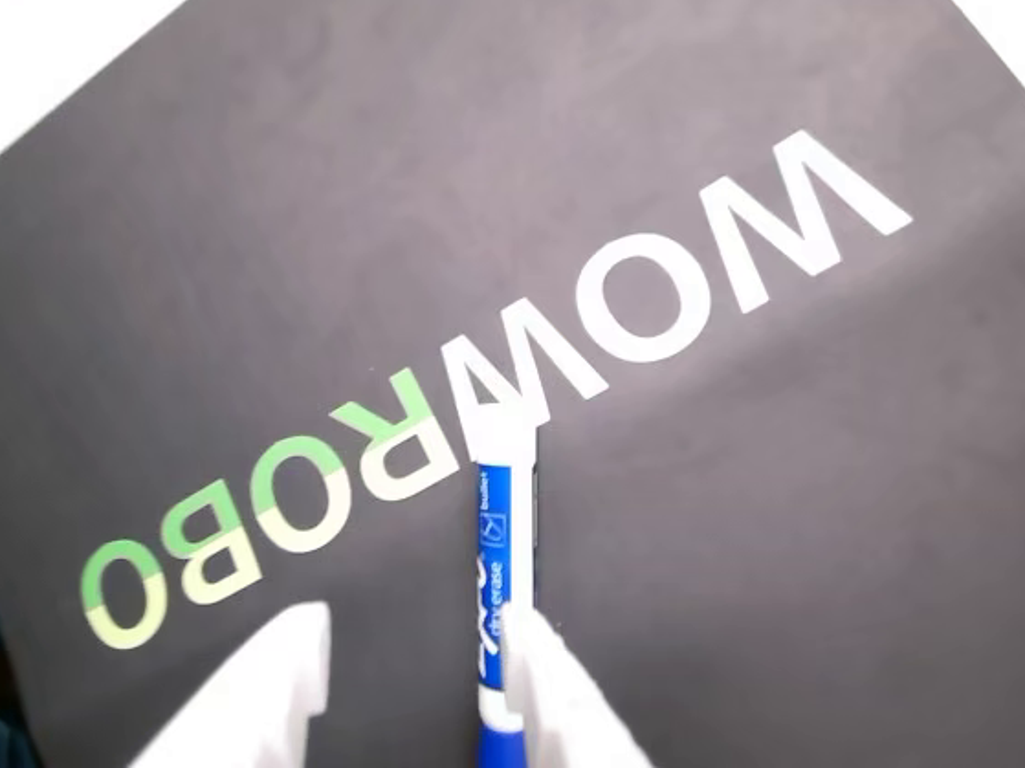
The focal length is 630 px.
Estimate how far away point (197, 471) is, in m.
0.24
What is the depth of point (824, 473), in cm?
18.2
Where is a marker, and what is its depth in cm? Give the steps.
Position in the image: (506, 442)
Opposite edges: (477, 585), (534, 585)
Span in the image = 534 − 477 = 57 px
True span ≈ 1.7 cm
Distance = focal length × true span / span in the image = 630 × 1.7 / 57 = 18.8 cm
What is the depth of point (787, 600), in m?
0.18
